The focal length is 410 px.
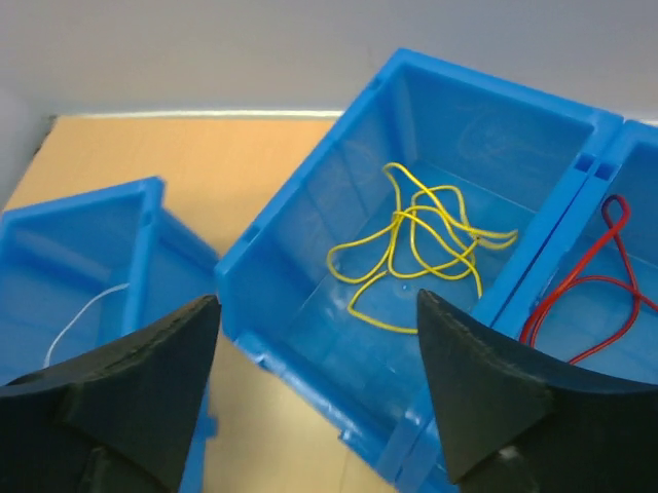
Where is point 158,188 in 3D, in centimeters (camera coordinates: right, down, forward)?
(-12.6, -4.5, 29.7)

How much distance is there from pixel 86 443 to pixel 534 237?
8.14 inches

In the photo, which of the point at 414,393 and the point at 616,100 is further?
the point at 616,100

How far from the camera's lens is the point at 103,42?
41.8 centimetres

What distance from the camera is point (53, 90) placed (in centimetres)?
52.6

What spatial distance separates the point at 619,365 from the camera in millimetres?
267

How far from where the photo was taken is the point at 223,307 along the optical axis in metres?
0.270

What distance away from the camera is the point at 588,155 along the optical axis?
0.718 feet

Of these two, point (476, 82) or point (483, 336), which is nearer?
point (483, 336)

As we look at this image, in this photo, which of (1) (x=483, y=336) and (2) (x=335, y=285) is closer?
(1) (x=483, y=336)

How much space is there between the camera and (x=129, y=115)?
529 millimetres

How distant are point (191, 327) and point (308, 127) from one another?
0.350 metres

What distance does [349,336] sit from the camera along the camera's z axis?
1.056 ft

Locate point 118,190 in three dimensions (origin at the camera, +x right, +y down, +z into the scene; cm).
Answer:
(-15.9, -4.4, 30.1)

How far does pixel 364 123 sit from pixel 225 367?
0.225 metres

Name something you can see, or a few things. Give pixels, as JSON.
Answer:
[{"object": "yellow cables", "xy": [422, 236]}]

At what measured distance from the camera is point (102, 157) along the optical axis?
1.655 feet

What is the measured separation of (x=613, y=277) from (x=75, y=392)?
316 millimetres
